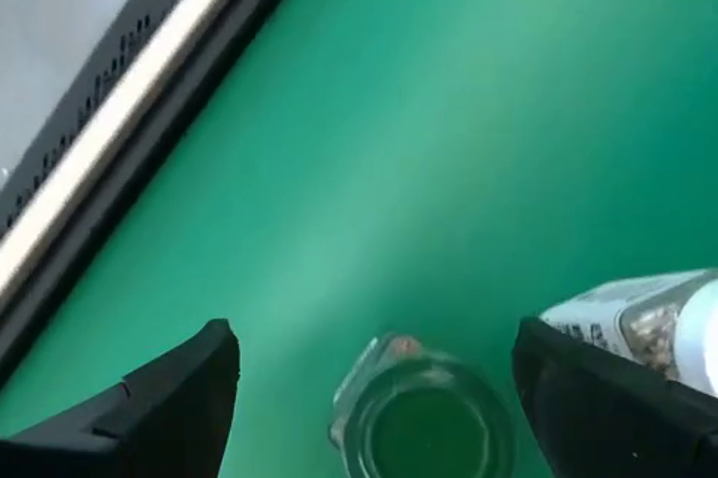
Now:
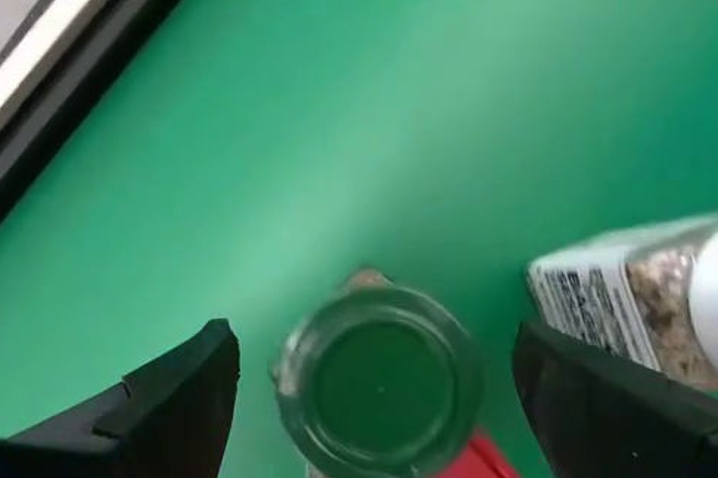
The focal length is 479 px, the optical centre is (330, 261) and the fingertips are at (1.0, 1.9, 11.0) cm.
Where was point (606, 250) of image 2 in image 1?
[604, 305]
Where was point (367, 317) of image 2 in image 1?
[413, 385]
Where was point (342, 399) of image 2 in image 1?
[396, 453]
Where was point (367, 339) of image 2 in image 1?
[413, 403]
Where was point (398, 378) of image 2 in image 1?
[442, 435]
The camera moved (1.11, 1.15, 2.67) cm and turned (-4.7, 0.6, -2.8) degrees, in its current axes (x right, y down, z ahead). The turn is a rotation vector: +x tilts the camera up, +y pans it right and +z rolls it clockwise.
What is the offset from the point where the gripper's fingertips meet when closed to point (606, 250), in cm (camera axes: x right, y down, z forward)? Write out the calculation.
In image 1: (604, 305)
Lens distortion: small
With the camera's turn undone = (604, 305) rotated by (4.7, -0.6, 2.8) degrees = (594, 279)
Parallax in y = 279 - 250 = 29 px
Pixels from centre = 279 - 261 = 18 px
Depth = (focal length * move down - pixels from centre * move ahead) / parallax = (479 * 1.15 - 18 * 2.67) / 29 = (550.85 - 48.06) / 29 = 502.79 / 29 = 17.3 cm
Right of the camera = (x - centre x) * depth / focal length = (606 - 330) * 17.3 / 479 = 10.0 cm
Down from the camera = (y - centre y) * depth / focal length = (250 - 261) * 17.3 / 479 = -0.4 cm
From the fingertips = (right, down, depth) - fingertips = (10.0, -0.4, 17.3) - (1.0, 1.9, 11.0) = (9.0, -2.3, 6.3) cm
Between the fingers? no
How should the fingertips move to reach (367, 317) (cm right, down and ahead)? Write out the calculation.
In image 1: (413, 385)
Lens distortion: small
With the camera's turn undone = (413, 385) rotated by (4.7, -0.6, 2.8) degrees = (401, 347)
Parallax in x = 401 - 367 = 34 px
Pixels from centre = 401 - 330 = 71 px
Depth = (focal length * move right - pixels from centre * move ahead) / parallax = (479 * 1.11 - 71 * 2.67) / 34 = (531.69 - 189.57) / 34 = 342.12 / 34 = 10.1 cm
Right of the camera = (x - centre x) * depth / focal length = (367 - 330) * 10.1 / 479 = 0.8 cm
Down from the camera = (y - centre y) * depth / focal length = (317 - 261) * 10.1 / 479 = 1.2 cm
From the fingertips = (right, down, depth) - fingertips = (0.8, 1.2, 10.1) - (1.0, 1.9, 11.0) = (-0.2, -0.7, -0.9) cm
Between the fingers? yes
